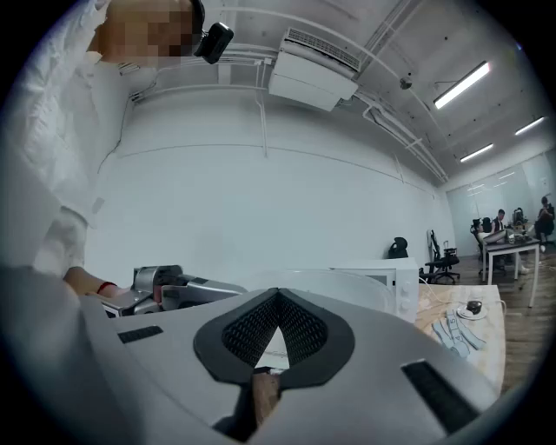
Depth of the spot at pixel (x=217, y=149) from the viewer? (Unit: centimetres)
107.3
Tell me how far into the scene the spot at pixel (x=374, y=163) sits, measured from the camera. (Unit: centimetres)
170.6
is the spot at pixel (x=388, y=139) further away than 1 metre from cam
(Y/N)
Y
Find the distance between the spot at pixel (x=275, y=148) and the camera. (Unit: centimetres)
123.6
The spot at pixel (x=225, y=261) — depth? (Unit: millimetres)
937
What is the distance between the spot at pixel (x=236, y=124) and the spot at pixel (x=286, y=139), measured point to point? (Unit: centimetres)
55.6
